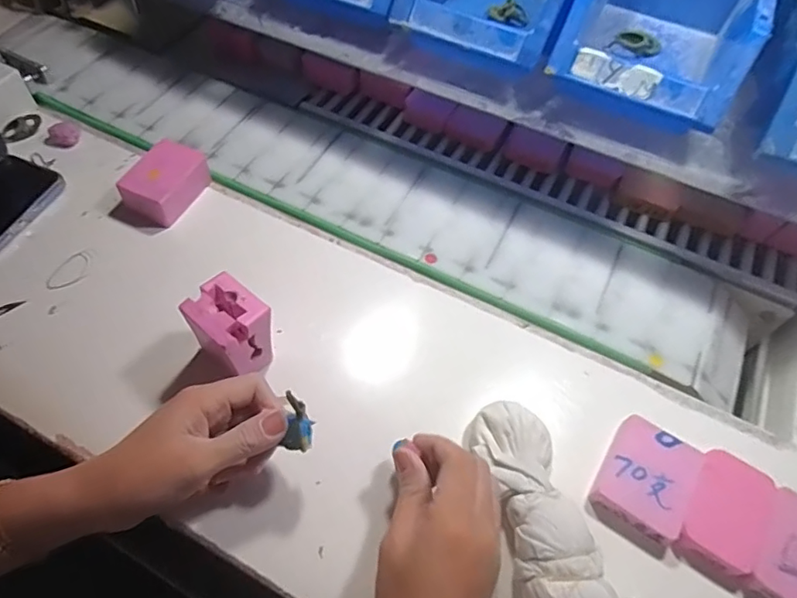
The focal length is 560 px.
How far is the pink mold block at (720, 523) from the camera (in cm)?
37.2
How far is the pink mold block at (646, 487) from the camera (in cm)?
38.0
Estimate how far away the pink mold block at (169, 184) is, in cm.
50.9
